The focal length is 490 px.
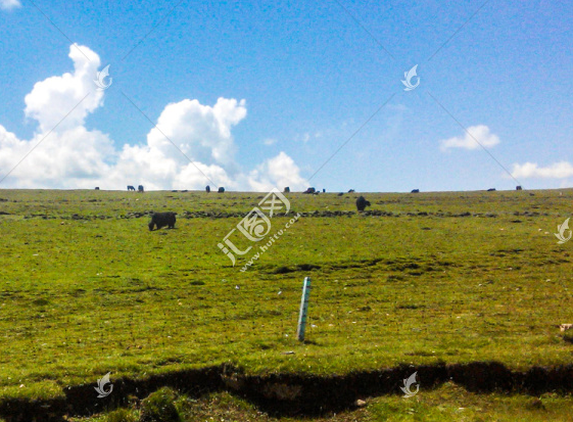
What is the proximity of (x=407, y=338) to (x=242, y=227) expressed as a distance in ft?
125

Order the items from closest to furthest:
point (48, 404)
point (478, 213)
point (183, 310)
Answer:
1. point (48, 404)
2. point (183, 310)
3. point (478, 213)

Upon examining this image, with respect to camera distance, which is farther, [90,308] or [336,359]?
[90,308]

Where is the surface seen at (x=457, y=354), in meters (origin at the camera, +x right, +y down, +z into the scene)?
(5.17, 4.39, 14.99)

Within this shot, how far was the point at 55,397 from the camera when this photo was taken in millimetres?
11661

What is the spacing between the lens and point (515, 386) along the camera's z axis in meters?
13.8

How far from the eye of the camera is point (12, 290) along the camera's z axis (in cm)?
2625

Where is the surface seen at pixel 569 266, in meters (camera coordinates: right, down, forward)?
(17.78, 3.56, 31.71)

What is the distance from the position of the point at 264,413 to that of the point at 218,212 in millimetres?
60654

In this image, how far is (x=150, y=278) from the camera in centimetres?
2970

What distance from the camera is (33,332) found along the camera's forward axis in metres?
18.9

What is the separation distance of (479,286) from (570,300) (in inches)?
187

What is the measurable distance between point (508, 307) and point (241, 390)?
14.2 meters

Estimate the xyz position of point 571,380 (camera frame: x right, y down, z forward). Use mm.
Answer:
(8002, 4813, 14035)

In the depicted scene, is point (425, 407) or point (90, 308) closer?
point (425, 407)

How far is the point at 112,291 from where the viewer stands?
87.0ft

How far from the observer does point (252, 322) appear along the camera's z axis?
2012 centimetres

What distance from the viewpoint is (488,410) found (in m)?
12.6

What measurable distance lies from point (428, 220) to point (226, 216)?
26206 millimetres

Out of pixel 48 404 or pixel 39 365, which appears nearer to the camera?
pixel 48 404

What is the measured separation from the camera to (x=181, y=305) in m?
23.5

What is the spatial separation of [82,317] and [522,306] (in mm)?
19786

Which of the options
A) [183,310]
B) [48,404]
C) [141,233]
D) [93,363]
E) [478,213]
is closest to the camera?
[48,404]
